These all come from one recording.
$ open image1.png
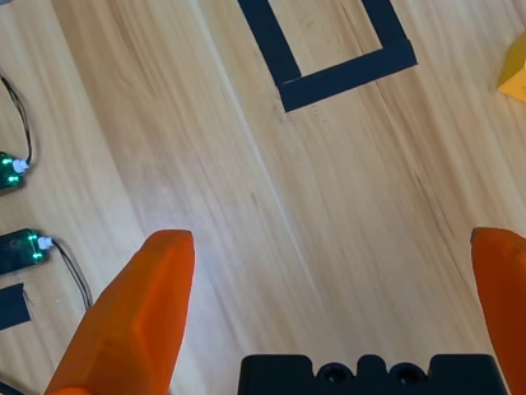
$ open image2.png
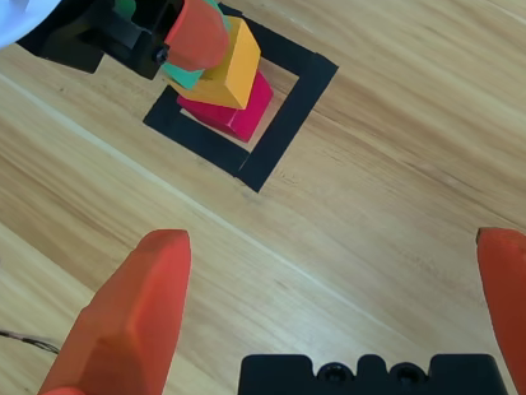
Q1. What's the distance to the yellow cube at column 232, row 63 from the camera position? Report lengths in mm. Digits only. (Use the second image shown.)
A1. 271

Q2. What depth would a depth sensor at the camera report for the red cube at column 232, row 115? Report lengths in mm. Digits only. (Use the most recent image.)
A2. 314

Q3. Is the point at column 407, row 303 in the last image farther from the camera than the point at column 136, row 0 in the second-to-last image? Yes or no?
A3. No

